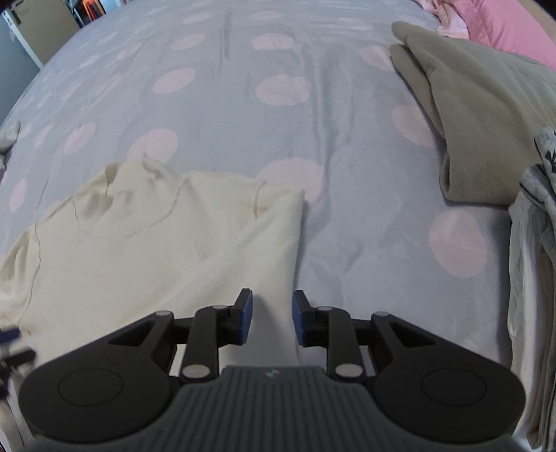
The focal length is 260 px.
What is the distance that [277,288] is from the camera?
0.174 metres

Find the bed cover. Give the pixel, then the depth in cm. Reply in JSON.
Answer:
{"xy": [243, 87], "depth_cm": 30.9}

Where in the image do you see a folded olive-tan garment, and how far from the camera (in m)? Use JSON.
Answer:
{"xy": [479, 121], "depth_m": 0.188}

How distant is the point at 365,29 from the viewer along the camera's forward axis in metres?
0.355

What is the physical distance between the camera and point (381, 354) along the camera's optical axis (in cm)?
7.1

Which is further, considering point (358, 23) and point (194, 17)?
point (194, 17)

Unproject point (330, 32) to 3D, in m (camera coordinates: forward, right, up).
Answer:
(0.353, 0.102, 0.360)

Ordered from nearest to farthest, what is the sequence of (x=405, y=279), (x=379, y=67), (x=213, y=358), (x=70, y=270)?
(x=213, y=358) → (x=405, y=279) → (x=70, y=270) → (x=379, y=67)

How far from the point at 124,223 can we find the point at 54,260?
0.403 feet

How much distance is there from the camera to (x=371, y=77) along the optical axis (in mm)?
295

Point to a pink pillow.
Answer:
(503, 31)

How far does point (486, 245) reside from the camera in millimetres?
197

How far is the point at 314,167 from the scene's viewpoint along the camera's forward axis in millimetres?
250

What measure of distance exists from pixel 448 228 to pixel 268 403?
240mm

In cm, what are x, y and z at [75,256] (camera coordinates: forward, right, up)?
(23.3, -22.6, -2.6)

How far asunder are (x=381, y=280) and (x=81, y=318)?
296 millimetres

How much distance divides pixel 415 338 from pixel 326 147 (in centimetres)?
22.4

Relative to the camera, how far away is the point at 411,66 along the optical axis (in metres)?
0.263

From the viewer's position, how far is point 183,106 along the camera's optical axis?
30.8 centimetres

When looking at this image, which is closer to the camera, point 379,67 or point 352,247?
point 352,247
